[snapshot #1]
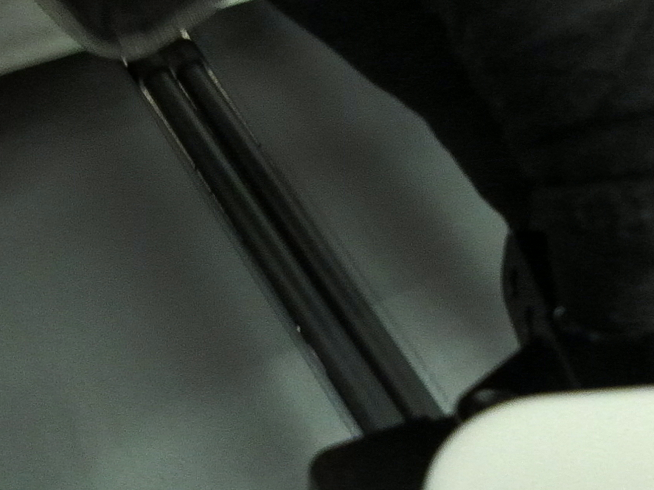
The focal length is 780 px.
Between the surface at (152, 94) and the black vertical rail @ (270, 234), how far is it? about 12.9 centimetres
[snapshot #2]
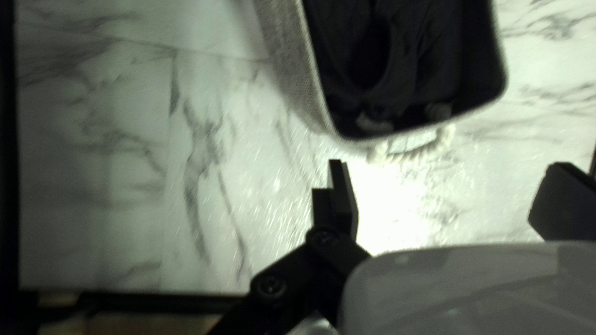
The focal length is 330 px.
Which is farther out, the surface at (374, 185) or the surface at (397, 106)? the surface at (374, 185)
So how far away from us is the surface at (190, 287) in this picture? about 44.0 centimetres
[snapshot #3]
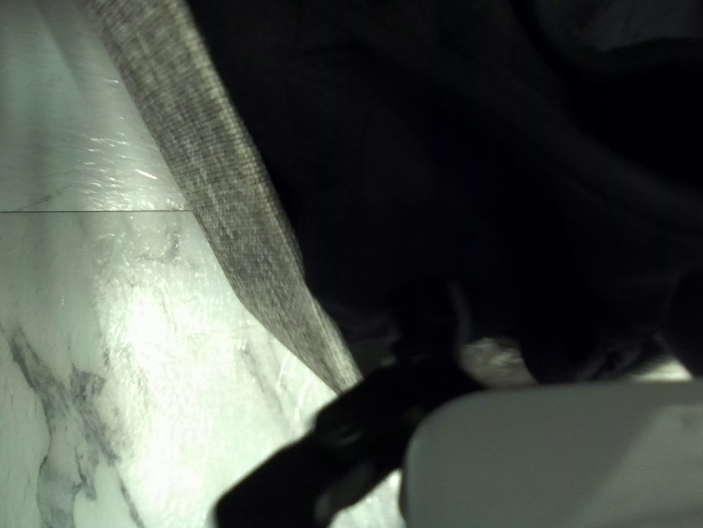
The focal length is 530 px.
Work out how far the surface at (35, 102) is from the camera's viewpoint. about 24.1 centimetres
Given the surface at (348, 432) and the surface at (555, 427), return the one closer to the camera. the surface at (555, 427)
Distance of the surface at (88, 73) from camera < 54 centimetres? yes
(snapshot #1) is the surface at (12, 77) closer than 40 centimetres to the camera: no
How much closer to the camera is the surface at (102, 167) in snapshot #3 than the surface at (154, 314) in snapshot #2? 18.3 centimetres
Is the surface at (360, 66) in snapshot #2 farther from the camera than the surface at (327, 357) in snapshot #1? no
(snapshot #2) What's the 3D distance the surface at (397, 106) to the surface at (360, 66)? about 5.4 centimetres
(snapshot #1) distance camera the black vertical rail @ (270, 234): about 43.6 centimetres
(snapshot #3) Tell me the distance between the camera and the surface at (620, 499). about 6.1 centimetres
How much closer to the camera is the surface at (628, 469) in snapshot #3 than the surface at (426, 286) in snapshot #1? 37.3 centimetres
